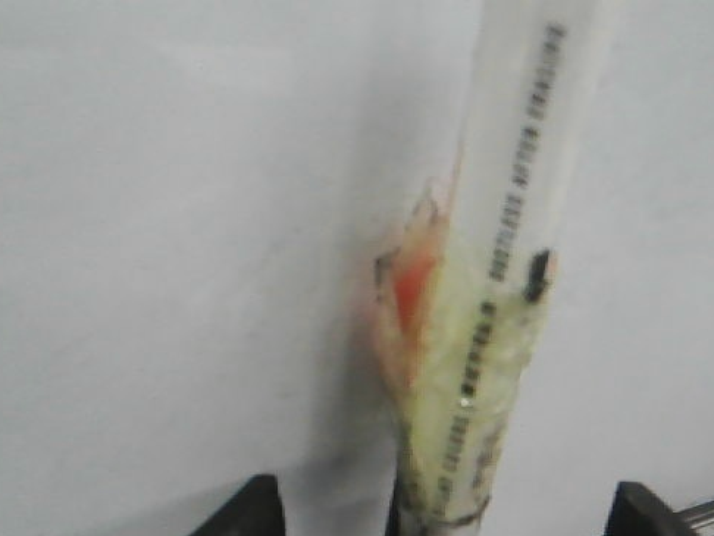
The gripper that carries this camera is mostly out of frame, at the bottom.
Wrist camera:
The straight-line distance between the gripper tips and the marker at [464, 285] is 5 cm.
